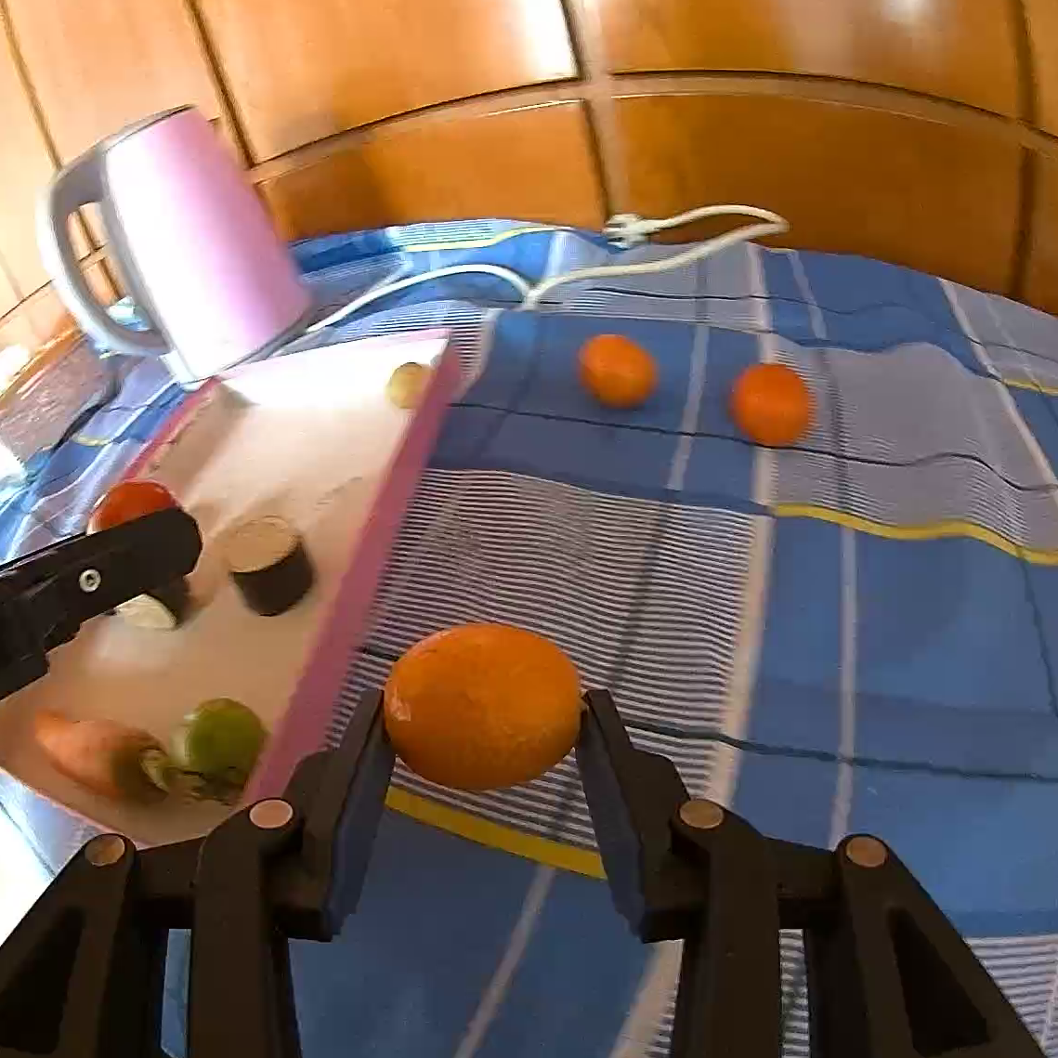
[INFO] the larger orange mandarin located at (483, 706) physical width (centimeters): 3.8
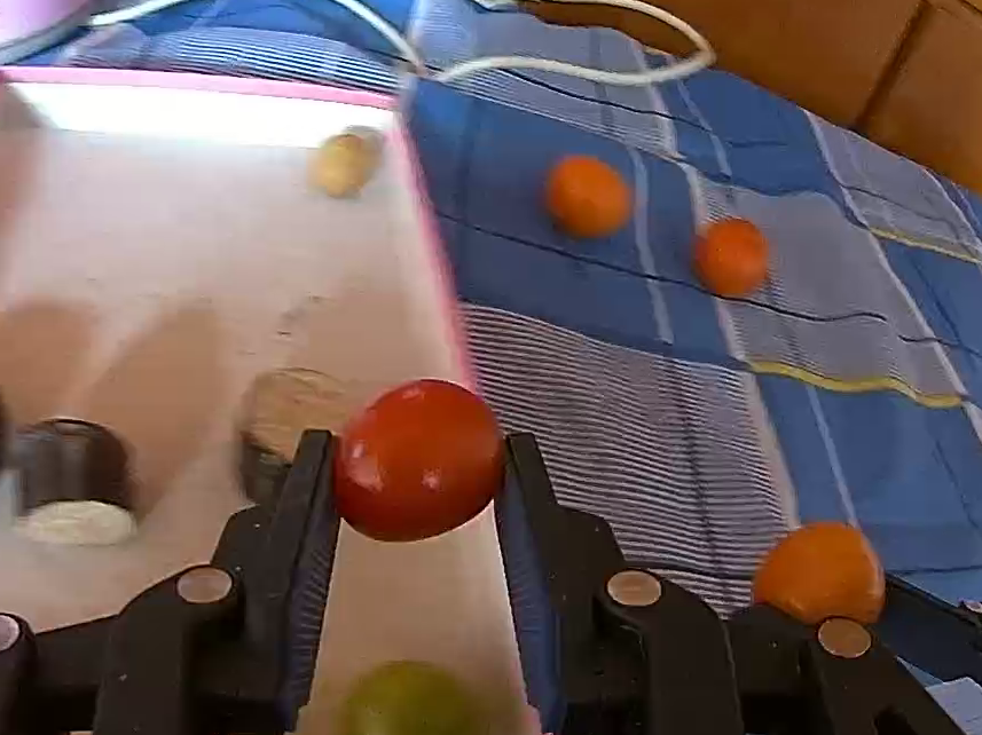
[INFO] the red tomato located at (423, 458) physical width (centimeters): 2.6
